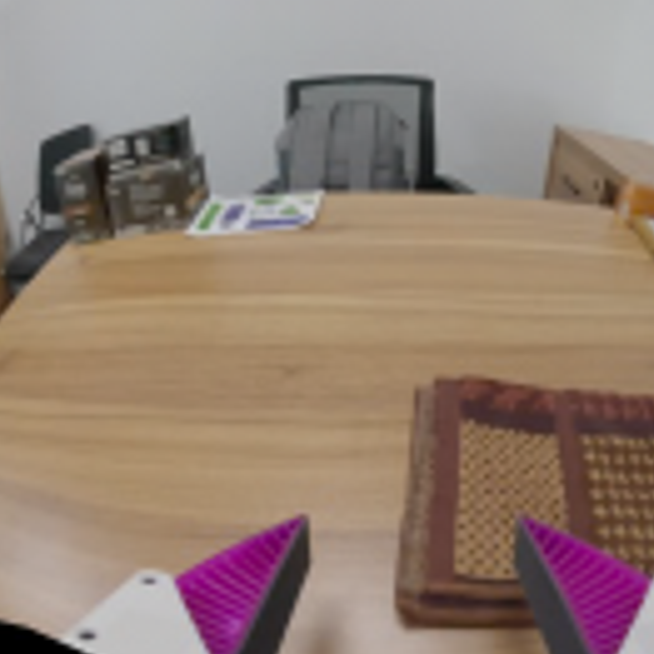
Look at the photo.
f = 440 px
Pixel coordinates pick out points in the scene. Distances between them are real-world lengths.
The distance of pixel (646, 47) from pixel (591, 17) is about 0.25 meters.
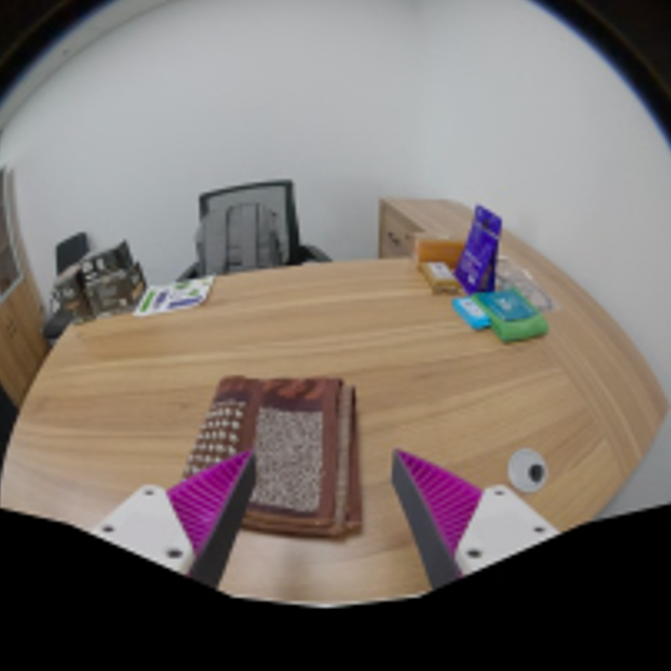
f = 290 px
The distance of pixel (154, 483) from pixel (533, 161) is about 1.44 meters.
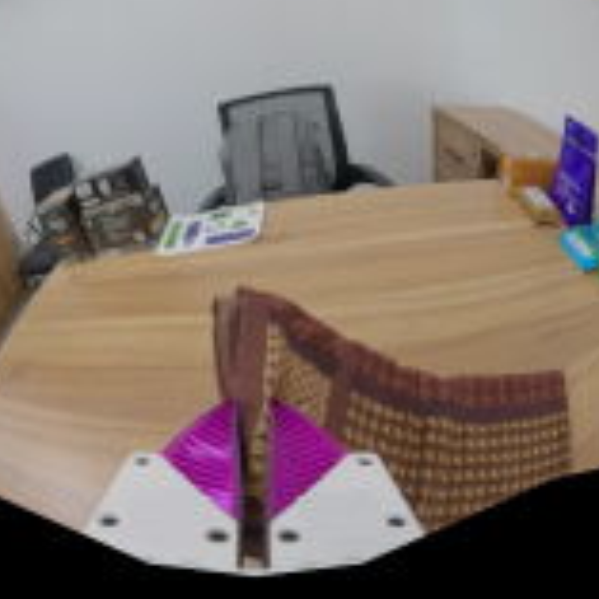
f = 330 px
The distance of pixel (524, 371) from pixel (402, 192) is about 0.42 meters.
